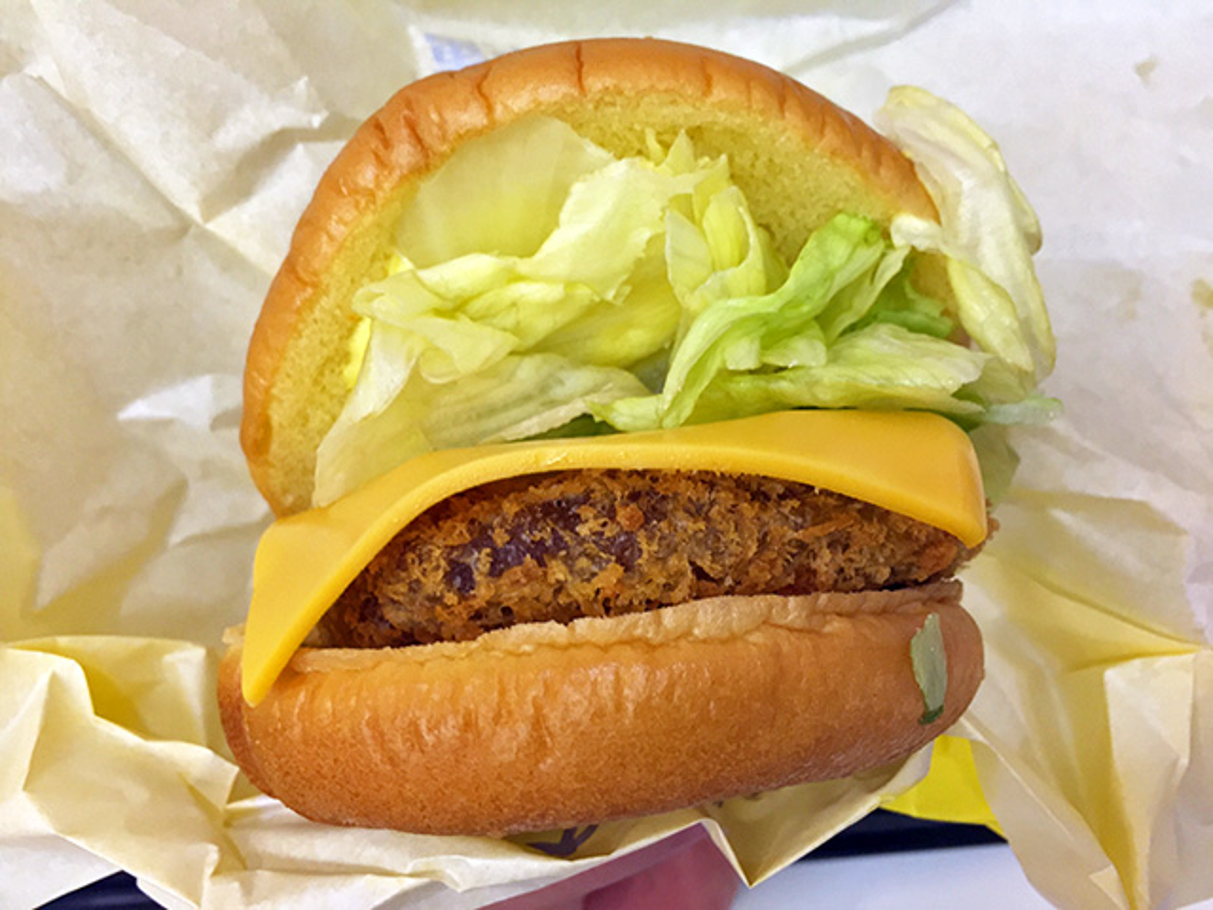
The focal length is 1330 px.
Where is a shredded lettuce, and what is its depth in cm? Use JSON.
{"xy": [679, 300], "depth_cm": 18.9}
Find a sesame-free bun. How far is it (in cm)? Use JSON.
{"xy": [601, 713], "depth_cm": 16.4}
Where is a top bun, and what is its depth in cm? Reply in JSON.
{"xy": [605, 112], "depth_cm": 17.9}
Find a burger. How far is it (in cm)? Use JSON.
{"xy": [624, 444], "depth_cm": 17.2}
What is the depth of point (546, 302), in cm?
18.4
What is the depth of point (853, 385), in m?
0.182
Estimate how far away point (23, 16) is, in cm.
21.2
